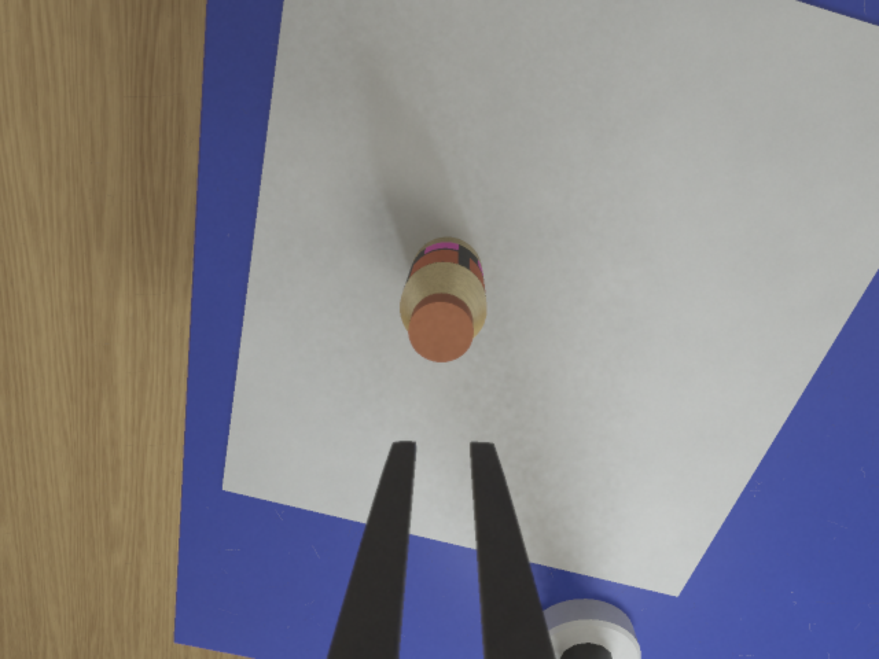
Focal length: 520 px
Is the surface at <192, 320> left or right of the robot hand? Left
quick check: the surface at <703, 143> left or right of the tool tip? Right
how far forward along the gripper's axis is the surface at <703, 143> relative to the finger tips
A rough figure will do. 19 cm
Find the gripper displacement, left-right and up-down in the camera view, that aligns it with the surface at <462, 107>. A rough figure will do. Right: 1 cm, up: 9 cm
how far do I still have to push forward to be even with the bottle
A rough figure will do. 10 cm
